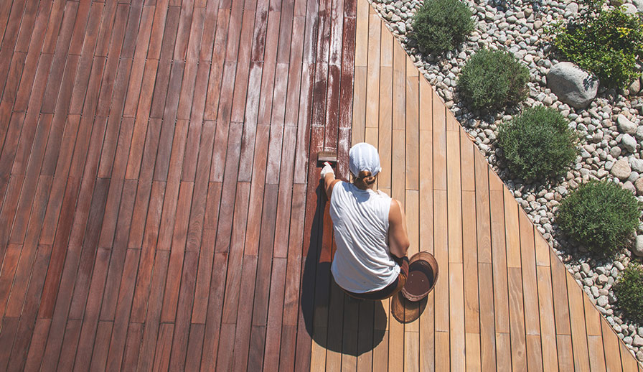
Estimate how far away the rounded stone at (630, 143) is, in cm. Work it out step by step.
Edge pixels: (622, 135), (636, 149)
Real size ≈ 16.9 cm
Size in the image = √((636 - 622)² + (149 - 135)²) = 20 px
Focal length ≈ 440 px
Depth = focal length × real size / size in the image = 440 × 16.9 / 20 = 371.8 cm
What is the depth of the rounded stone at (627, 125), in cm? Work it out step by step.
Edge pixels: (617, 117), (636, 131)
Real size ≈ 20.9 cm
Size in the image = √((636 - 617)² + (131 - 117)²) = 24 px
Depth = focal length × real size / size in the image = 440 × 20.9 / 24 = 383.2 cm
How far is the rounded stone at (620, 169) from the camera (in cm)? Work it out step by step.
Edge pixels: (621, 158), (621, 180)
Real size ≈ 18.9 cm
Size in the image = 180 - 158 = 22 px
Depth = focal length × real size / size in the image = 440 × 18.9 / 22 = 378.0 cm
